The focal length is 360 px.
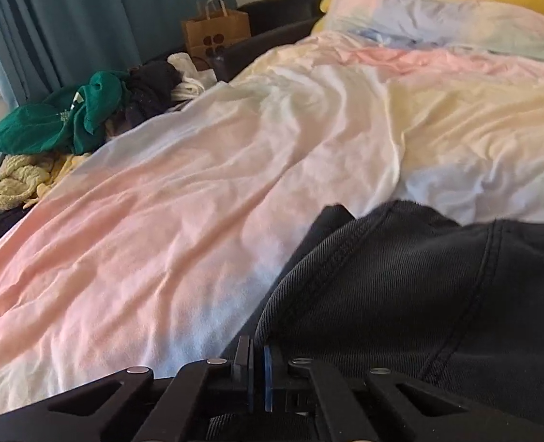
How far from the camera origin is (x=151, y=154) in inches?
17.58

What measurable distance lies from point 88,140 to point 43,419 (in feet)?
4.071

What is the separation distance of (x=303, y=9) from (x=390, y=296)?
1.599 metres

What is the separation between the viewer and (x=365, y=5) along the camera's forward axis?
84.3 centimetres

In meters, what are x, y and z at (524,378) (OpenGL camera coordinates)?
(0.128, -0.074, -0.136)

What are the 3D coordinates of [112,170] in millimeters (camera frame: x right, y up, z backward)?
(-205, 69, -435)

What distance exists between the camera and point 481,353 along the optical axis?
0.156 meters

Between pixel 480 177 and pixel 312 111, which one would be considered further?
pixel 312 111

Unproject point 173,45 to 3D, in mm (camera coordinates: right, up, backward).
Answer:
(-474, 883, -1605)

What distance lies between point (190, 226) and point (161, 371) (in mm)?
147

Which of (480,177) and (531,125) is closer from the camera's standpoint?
(480,177)

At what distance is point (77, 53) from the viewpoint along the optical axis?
127.9 cm

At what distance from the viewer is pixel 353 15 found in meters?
0.870

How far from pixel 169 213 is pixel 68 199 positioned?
0.166 meters

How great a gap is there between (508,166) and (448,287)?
0.211 metres

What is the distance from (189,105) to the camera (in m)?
0.527

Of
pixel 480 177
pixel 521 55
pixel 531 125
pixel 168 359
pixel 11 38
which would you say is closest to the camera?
pixel 168 359

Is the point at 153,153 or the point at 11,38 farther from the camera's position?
the point at 11,38

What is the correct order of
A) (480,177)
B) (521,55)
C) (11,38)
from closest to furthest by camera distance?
(480,177) < (521,55) < (11,38)

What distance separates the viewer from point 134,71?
117.9 centimetres

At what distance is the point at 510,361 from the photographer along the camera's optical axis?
0.478 ft

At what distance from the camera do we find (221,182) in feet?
1.212

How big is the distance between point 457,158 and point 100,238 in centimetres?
36.7
